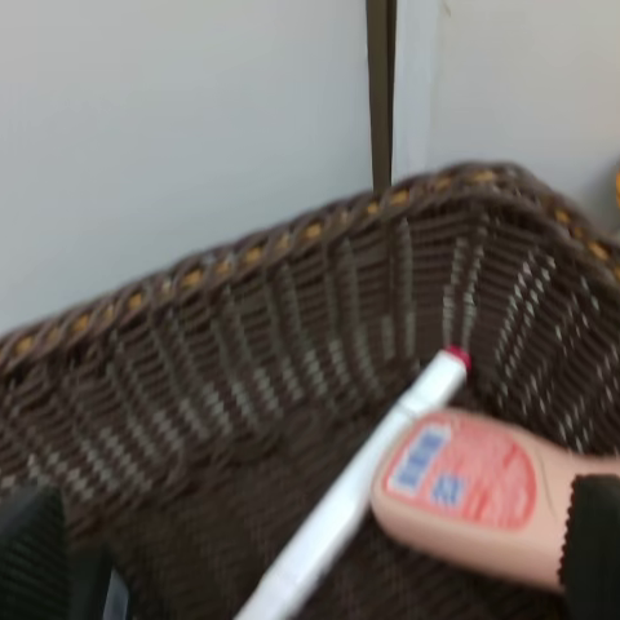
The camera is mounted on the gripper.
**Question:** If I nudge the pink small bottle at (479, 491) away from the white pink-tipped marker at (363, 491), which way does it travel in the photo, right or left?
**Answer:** Right.

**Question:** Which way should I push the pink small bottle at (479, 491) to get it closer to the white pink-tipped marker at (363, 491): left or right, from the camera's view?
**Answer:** Left.

